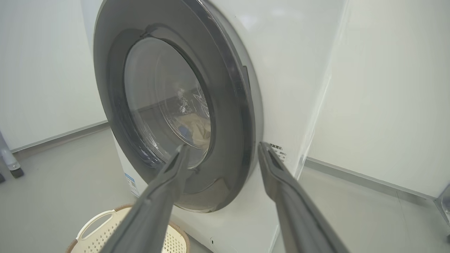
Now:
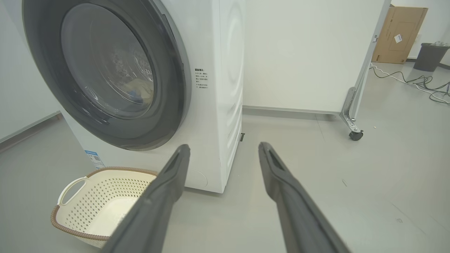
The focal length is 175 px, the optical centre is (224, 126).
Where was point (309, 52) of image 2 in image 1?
[413, 114]
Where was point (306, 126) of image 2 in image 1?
[383, 204]
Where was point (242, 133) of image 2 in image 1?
hidden
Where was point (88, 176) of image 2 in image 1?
[116, 210]
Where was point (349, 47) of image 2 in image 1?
out of view
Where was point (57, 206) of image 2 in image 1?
[76, 240]
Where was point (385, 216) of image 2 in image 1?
out of view
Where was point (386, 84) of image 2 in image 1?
out of view
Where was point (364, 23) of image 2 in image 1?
out of view
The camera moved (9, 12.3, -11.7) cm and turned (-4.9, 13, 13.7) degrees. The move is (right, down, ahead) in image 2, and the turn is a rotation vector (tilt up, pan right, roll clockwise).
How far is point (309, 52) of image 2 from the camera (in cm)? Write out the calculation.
In image 1: (413, 114)
Lens distortion: too large to triangulate
Estimated depth ≈ 89.4 cm
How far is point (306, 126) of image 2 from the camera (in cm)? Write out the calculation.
In image 1: (383, 204)
Lens distortion: too large to triangulate
Estimated depth ≈ 103.9 cm
